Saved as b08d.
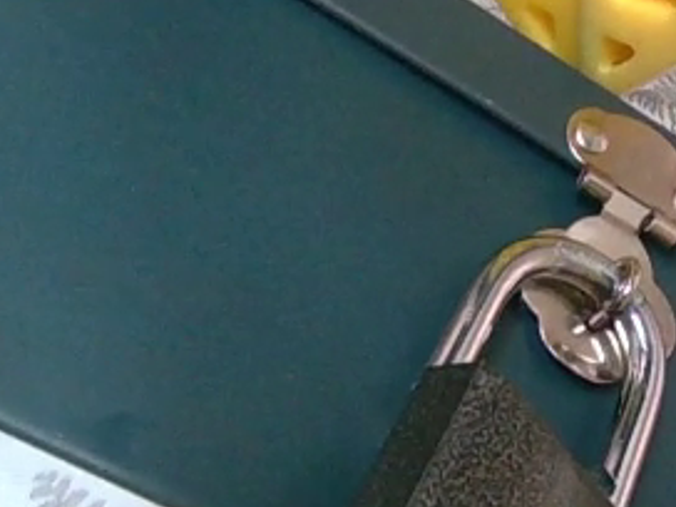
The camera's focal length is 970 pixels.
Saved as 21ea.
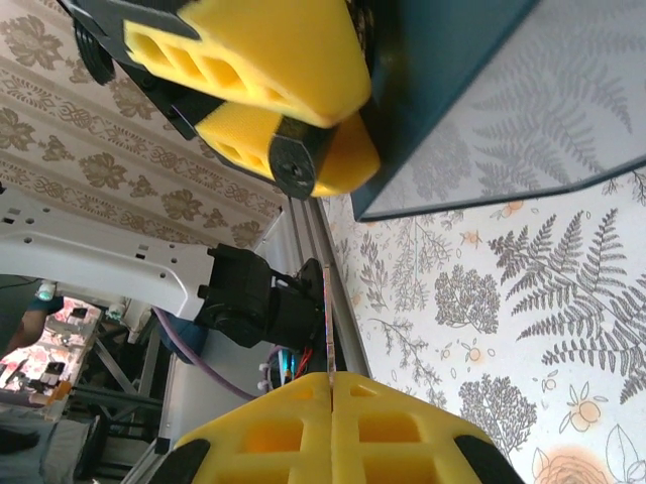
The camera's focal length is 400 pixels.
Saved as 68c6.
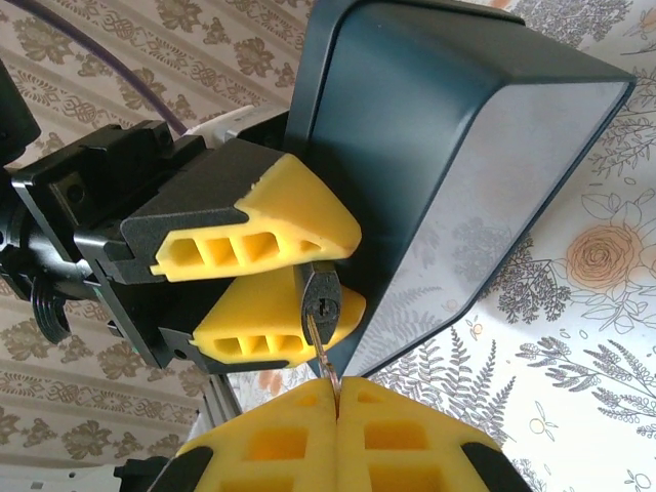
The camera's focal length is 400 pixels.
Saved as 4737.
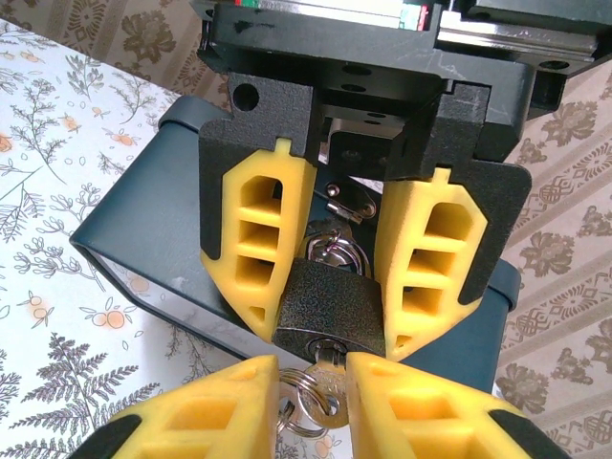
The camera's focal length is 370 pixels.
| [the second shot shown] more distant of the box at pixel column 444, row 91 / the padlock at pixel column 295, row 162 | the padlock |
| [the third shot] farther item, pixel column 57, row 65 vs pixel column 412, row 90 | pixel column 57, row 65 |
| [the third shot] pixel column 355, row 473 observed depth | 2.2 inches |
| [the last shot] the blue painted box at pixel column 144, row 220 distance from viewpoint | 5.2 inches |
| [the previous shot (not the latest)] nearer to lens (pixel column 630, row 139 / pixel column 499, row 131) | pixel column 499, row 131 |
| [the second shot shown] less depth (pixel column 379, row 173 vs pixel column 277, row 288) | pixel column 379, row 173 |
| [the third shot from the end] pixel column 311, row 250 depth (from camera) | 22.0 inches |
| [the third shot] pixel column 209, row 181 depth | 5.1 inches |
